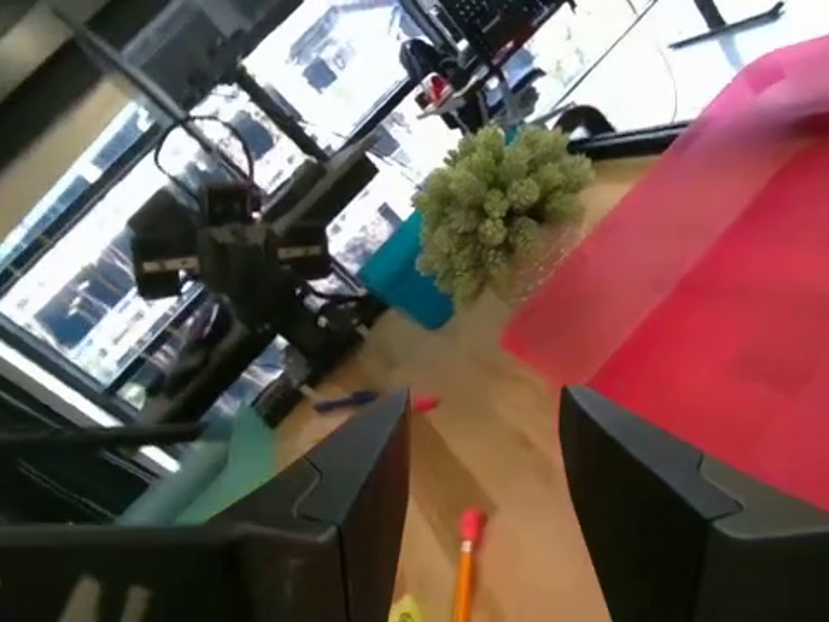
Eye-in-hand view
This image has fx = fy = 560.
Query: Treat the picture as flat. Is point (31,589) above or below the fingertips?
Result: below
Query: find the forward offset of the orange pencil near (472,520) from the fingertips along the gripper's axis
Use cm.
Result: 17.9
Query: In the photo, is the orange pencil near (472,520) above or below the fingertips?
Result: below
